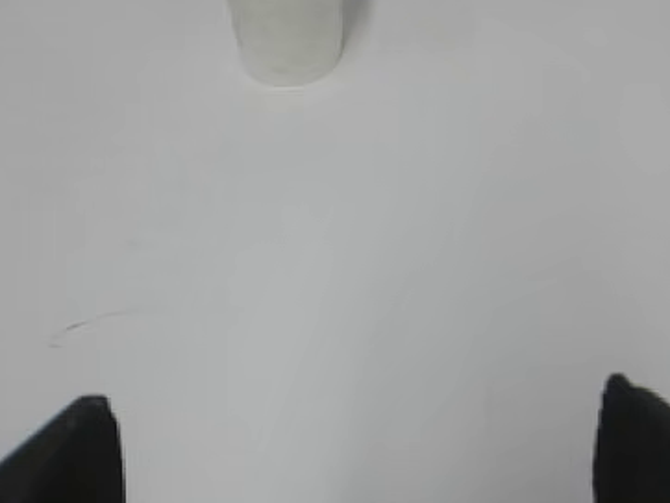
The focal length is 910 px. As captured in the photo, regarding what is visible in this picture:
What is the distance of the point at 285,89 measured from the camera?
465mm

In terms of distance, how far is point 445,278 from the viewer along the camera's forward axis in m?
0.40

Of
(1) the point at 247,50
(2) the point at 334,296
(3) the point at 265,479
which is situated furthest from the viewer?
(1) the point at 247,50

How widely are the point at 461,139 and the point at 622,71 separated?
0.10 m

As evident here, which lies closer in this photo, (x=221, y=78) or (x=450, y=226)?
(x=450, y=226)

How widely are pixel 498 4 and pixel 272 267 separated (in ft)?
0.68

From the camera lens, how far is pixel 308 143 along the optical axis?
17.45 inches

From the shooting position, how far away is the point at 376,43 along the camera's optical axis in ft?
1.58

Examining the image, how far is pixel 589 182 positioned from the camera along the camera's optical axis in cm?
42.4

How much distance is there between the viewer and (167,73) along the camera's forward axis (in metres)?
0.47

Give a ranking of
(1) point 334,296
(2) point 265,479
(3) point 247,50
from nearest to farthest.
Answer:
(2) point 265,479
(1) point 334,296
(3) point 247,50

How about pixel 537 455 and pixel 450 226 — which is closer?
pixel 537 455

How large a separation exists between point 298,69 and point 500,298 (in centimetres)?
15.8

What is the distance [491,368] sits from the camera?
0.37 meters

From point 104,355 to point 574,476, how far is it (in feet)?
0.64

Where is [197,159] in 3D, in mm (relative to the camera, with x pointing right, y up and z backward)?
(-66, 44, -439)

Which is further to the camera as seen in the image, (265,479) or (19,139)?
(19,139)

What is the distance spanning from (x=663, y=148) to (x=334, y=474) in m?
0.23

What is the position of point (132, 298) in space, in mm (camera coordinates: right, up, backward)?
(-87, -20, -395)

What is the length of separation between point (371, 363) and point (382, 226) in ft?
0.23

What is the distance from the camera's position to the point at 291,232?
0.41 m

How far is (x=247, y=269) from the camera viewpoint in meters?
0.40

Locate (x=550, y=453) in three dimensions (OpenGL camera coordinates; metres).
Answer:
(0.083, -0.078, -0.348)
